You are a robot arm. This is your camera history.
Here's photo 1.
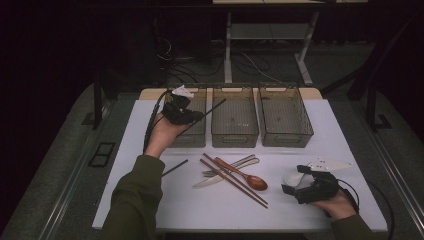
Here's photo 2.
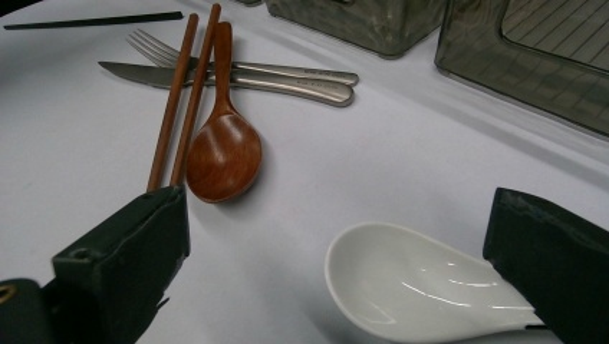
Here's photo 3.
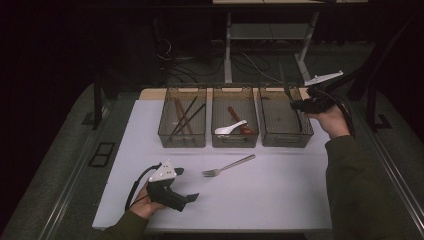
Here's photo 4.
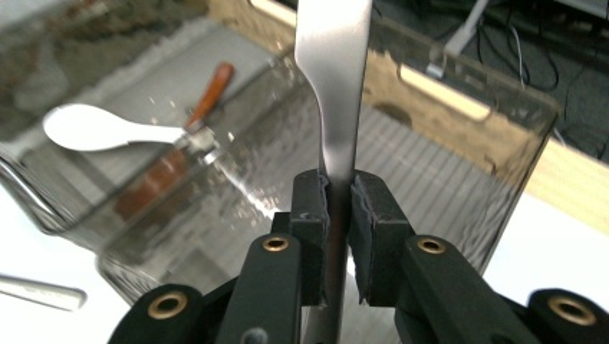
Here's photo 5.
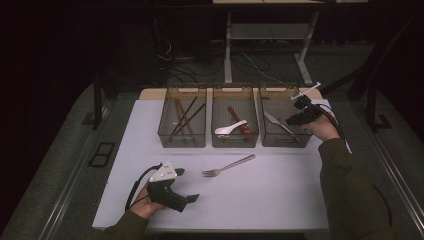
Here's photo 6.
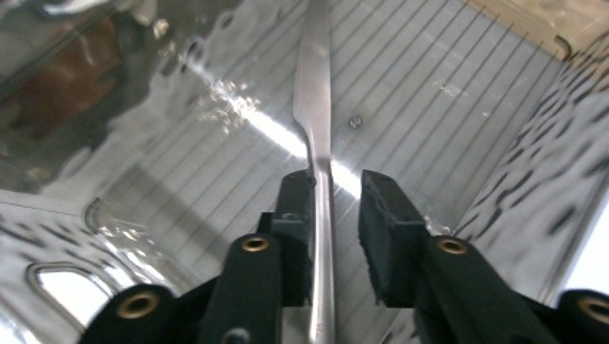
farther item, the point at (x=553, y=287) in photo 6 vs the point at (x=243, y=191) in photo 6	the point at (x=243, y=191) in photo 6
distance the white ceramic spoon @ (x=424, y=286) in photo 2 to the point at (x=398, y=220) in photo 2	0.03 metres
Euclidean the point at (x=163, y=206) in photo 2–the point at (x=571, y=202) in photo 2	0.16 metres
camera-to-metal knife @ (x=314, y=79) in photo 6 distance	0.17 metres
